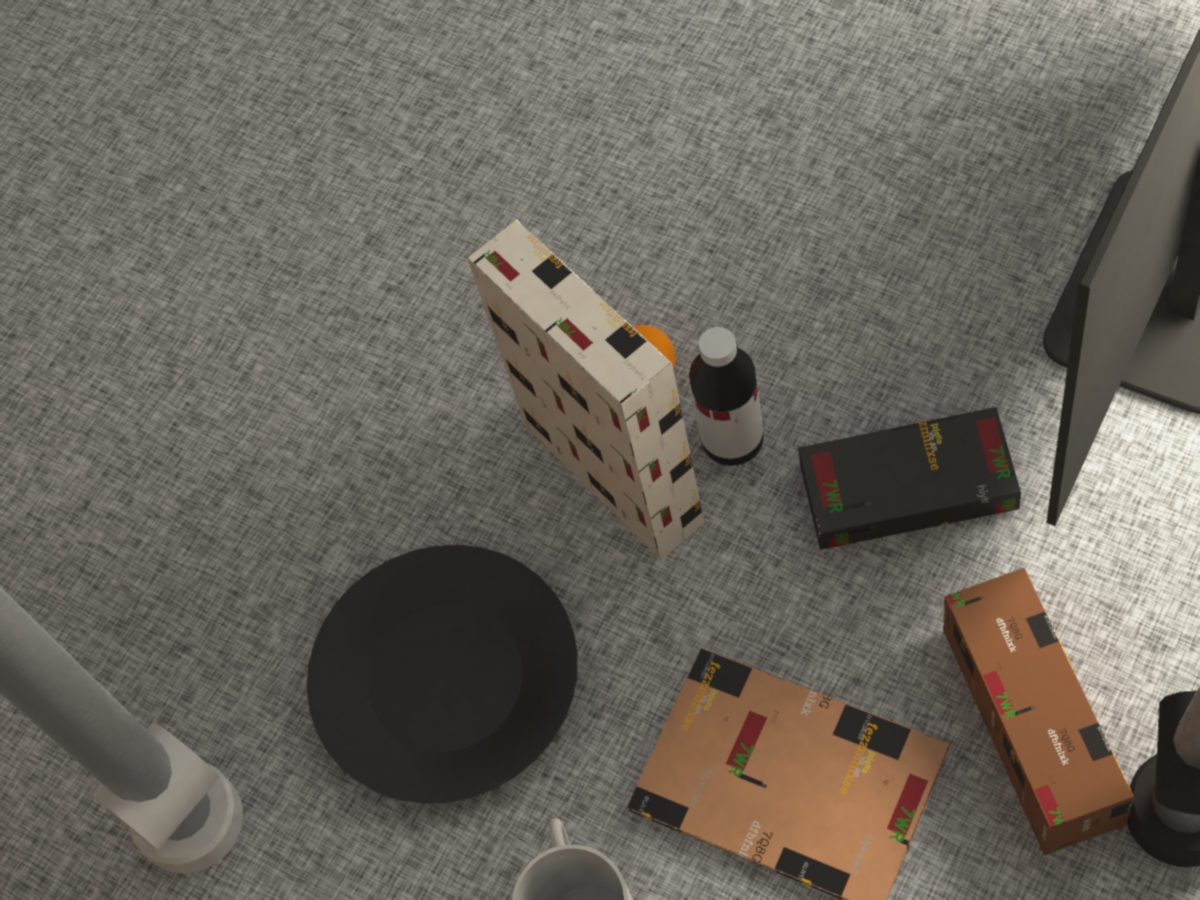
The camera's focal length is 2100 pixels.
At what distance from the camera does the bottle at x=726, y=399 appear? Use a full sentence. The distance from the camera to the bottle at x=726, y=399 is 1.76 metres.
At what distance from the camera does the book at x=789, y=779 appear? Use a full sentence. The distance from the camera to the book at x=789, y=779 is 1.71 metres.
At what distance from the camera does the box at x=1036, y=712 appear? Use a full sentence. The distance from the camera to the box at x=1036, y=712 is 1.65 metres.
At what distance from the camera does the point at x=262, y=595 appear? Use a full sentence. The distance from the camera to the point at x=262, y=595 is 1.86 metres.
At what distance from the camera does the point at x=223, y=16 appear? Use a full sentence. The distance from the camera to the point at x=223, y=16 is 2.17 metres.
At what distance from the camera does the point at x=482, y=707 appear? Use a full sentence. The distance from the camera to the point at x=482, y=707 is 1.78 metres.
The bottle at x=726, y=399 and the plate at x=442, y=674: distance? Use a full sentence. The Euclidean distance from the bottle at x=726, y=399 to the plate at x=442, y=674 measures 0.34 metres.
How far away from the viewer does the plate at x=442, y=674 sit? Use a full sentence. The plate at x=442, y=674 appears at a camera distance of 1.80 metres.
